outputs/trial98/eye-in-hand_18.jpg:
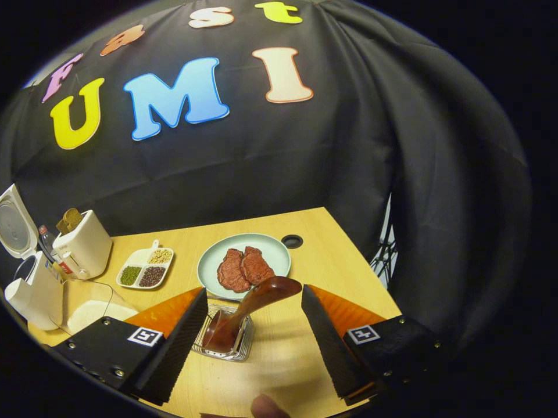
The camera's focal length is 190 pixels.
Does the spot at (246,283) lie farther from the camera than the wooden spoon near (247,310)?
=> yes
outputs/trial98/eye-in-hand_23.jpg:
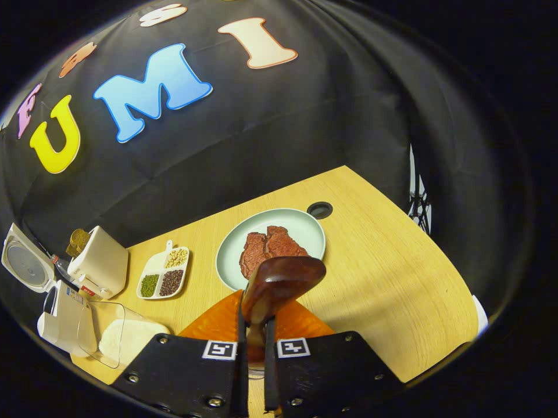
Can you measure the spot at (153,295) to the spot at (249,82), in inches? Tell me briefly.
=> Just about 26.3 inches.
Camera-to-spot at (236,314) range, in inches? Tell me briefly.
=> I'd say 3.8 inches.
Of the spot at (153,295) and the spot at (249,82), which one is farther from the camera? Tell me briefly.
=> The spot at (249,82), it's more distant.
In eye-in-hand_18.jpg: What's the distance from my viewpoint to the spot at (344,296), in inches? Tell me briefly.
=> It's about 11.5 inches away.
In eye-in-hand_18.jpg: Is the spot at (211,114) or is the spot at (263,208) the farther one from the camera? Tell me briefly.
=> Looks like the spot at (263,208).
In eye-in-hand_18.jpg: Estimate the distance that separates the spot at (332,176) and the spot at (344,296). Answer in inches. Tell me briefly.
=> I'd say 18.9 inches.
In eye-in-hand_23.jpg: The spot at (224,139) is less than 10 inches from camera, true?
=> no
